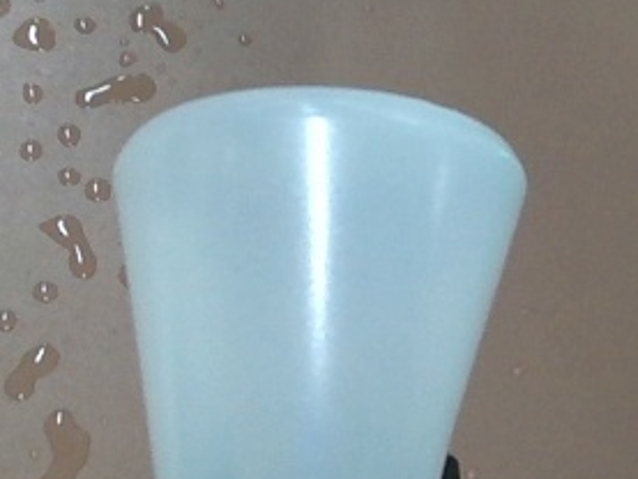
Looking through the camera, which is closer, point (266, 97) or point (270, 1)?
point (266, 97)

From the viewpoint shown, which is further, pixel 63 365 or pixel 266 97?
pixel 63 365

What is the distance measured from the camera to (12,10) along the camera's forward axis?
14.98 inches

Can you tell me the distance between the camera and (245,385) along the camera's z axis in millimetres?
121

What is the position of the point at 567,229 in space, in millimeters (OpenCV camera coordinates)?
(119, -5, 418)

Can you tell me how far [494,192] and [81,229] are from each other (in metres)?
0.267

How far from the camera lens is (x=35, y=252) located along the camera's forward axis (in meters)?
0.369

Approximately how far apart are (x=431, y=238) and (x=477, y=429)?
28.3 cm

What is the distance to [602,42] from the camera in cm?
43.7

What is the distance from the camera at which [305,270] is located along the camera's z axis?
0.121 metres

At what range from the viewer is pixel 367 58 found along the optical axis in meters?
0.409

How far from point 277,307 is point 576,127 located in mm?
339

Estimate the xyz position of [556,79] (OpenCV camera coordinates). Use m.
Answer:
(0.117, -0.079, 0.428)

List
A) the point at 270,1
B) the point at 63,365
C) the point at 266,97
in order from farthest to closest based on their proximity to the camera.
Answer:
the point at 270,1, the point at 63,365, the point at 266,97

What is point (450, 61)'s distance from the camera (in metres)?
0.418

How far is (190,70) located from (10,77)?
0.074 metres

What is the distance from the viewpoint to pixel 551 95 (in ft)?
1.400

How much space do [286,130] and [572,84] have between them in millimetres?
339

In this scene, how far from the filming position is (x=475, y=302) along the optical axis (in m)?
0.136

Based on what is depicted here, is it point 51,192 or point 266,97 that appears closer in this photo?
point 266,97

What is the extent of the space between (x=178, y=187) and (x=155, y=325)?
0.065 feet

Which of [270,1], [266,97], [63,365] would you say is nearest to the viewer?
[266,97]

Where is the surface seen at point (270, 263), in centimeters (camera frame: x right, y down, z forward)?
(-0.6, 0.3, 12.1)
